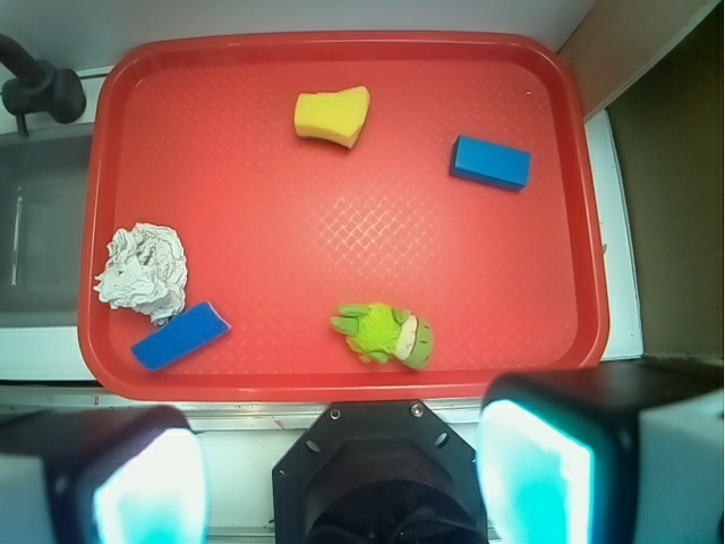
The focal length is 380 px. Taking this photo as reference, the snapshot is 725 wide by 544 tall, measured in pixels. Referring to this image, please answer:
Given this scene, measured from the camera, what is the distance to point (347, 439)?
10.69 inches

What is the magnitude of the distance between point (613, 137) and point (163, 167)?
411mm

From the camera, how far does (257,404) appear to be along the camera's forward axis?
29.3cm

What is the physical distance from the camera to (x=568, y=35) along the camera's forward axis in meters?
0.314

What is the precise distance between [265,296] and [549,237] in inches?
9.68

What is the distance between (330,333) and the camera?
0.983 ft

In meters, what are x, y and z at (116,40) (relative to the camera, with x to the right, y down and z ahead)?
(-0.205, -0.213, 0.312)

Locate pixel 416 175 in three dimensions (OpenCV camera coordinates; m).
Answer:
(0.061, -0.087, 0.318)

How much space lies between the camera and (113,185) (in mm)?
309

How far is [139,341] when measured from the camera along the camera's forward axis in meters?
0.294

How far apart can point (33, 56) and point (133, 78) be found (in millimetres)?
105

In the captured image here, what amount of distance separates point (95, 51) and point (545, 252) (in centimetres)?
44.3

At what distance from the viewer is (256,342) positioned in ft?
0.978

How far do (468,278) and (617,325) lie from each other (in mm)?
143

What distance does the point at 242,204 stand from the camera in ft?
1.022

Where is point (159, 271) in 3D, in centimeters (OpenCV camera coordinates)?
(-14.5, -0.5, 28.8)

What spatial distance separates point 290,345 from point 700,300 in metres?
0.312

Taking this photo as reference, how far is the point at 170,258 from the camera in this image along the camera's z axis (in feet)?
0.959
